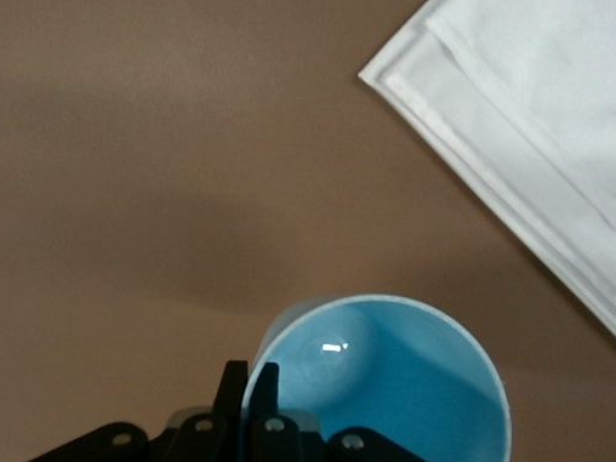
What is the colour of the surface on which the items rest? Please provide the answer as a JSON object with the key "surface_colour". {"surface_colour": "brown"}
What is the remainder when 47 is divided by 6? The remainder is five
Camera-to-blue cup seen at (398, 394) range? 18.7 cm
Quick check: how far is the spot at pixel (359, 155) from the blue cup seen at (398, 394)? 13.6 cm
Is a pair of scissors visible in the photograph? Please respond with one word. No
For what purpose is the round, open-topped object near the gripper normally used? Holding beverages for drinking
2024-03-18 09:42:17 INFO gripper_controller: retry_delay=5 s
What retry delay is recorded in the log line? The recorded retry delay is 5 s.
